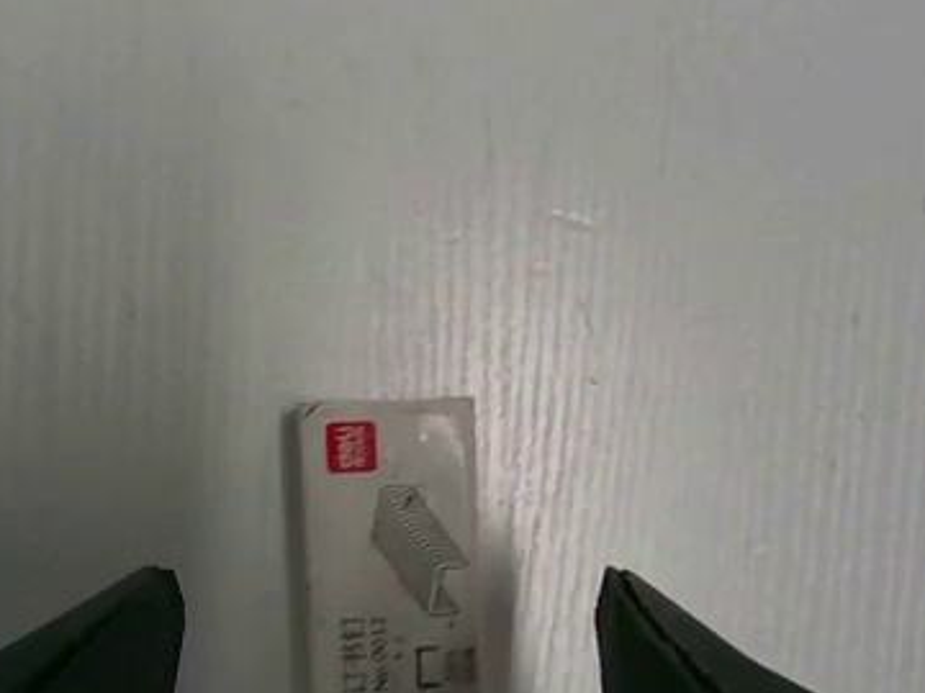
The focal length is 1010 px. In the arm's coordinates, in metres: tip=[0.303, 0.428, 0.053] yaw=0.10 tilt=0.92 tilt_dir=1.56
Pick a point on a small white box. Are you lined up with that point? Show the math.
Small white box: at (386, 524)
Spot straight below the gripper: (375, 584)
Error right in the image ≈ 0.002 m
Error up in the image ≈ 0.010 m
Image right, in the arm's axes = (cos(yaw), sin(yaw)) = (cos(0.10), sin(0.10)) = (0.995, 0.100)
Image up, in the arm's axes = (-sin(yaw), cos(yaw)) = (-0.100, 0.995)
Move = error right × image right + error up × image up = 0.002 × (0.995, 0.100) + 0.010 × (-0.100, 0.995) = (0.001, 0.010) m
Target = tip + move = (0.303, 0.428) + (0.001, 0.010) = (0.304, 0.438) m
Length of the move = √(0.001² + 0.010²) = 0.010 m
Lined up (within 0.02 m)? 0.010 < 0.02, so yes
